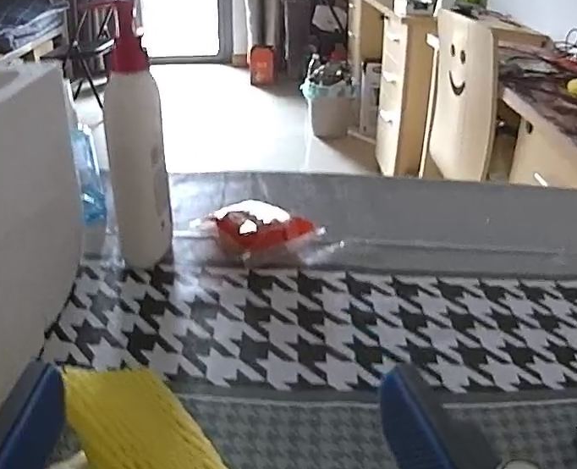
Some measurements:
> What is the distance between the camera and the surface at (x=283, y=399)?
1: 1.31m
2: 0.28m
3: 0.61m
2
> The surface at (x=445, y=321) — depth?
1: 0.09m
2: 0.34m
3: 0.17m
2
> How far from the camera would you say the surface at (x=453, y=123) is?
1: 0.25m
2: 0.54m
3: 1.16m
3
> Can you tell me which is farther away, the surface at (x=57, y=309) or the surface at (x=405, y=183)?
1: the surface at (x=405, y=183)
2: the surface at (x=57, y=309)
1
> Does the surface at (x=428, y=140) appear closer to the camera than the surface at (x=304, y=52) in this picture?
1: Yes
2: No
1
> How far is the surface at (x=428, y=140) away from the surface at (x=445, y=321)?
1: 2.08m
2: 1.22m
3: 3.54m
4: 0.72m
2
